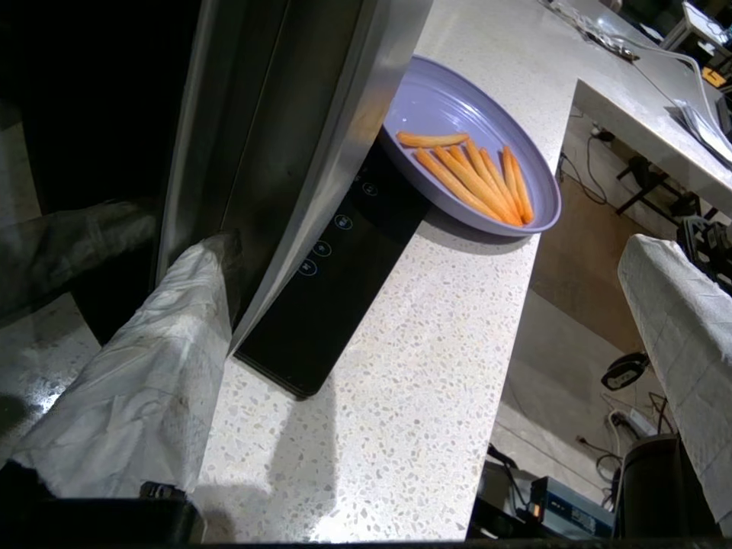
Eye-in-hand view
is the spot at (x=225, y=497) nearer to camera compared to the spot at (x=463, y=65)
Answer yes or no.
Yes
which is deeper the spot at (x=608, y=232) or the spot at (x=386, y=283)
The spot at (x=608, y=232)
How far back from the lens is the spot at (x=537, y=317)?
1.59 meters
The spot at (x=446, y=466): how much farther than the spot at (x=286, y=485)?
0.04 meters
